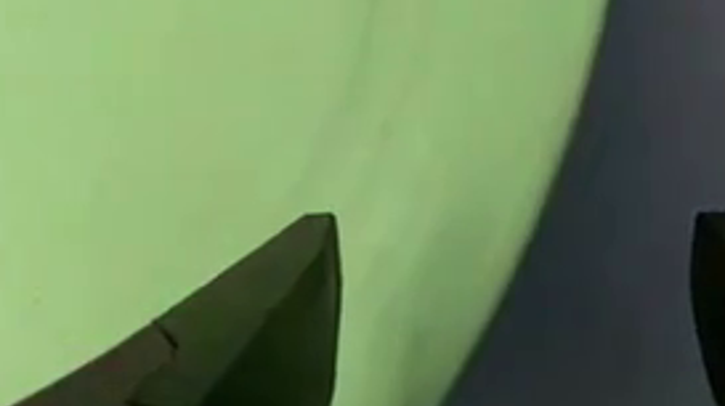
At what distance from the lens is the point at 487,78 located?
0.431 ft

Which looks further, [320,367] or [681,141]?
[681,141]

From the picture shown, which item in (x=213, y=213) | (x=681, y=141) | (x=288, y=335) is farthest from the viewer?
(x=213, y=213)

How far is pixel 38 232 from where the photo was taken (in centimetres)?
17.0

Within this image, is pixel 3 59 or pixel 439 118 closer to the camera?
pixel 439 118

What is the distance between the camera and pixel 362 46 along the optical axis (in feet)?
0.474

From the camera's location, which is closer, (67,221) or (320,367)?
(320,367)

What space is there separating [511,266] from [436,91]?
0.100ft

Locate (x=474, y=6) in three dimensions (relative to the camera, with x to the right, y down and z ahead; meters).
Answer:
(0.018, -0.031, 0.133)

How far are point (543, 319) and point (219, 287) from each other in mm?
57

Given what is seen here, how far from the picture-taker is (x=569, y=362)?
12.3 centimetres

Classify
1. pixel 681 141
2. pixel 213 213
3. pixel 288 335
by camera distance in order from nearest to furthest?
1. pixel 288 335
2. pixel 681 141
3. pixel 213 213

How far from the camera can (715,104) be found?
4.60 inches

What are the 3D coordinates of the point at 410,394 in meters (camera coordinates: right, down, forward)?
(0.008, 0.029, 0.133)

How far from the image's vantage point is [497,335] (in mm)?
128

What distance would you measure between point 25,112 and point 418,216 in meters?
0.085

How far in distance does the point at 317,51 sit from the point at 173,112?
3.0 cm

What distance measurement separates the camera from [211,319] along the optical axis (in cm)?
7.7

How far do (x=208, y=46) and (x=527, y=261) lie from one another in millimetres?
71

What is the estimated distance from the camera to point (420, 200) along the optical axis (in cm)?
13.6

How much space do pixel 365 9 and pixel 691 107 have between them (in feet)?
0.186

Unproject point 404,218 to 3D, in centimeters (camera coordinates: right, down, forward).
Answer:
(0.7, 0.2, 13.8)

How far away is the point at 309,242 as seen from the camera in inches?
3.78
